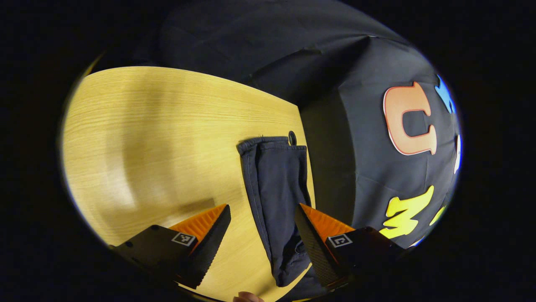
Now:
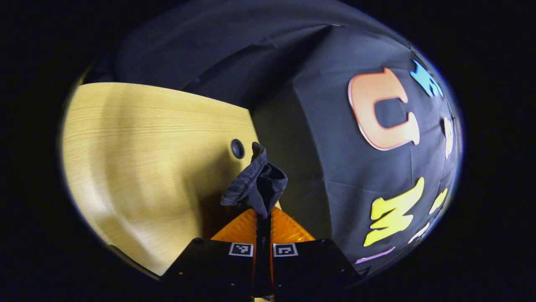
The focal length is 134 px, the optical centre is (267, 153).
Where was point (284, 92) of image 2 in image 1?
[332, 95]
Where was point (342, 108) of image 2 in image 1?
[376, 115]
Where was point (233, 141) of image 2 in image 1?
[289, 132]
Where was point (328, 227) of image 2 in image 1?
[350, 217]
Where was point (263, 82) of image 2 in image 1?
[312, 84]
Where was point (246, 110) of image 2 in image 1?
[296, 106]
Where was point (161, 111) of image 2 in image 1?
[243, 104]
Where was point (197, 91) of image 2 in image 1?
[252, 85]
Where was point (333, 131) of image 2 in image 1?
[368, 133]
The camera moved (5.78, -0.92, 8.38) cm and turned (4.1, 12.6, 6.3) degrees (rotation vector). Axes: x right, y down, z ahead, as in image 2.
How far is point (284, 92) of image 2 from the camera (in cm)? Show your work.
Same point in image 1: (332, 95)
Lens distortion: too large to triangulate
Estimated depth ≈ 36.5 cm
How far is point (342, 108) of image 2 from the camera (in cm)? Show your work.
Same point in image 1: (376, 115)
Lens distortion: too large to triangulate
Estimated depth ≈ 32.2 cm
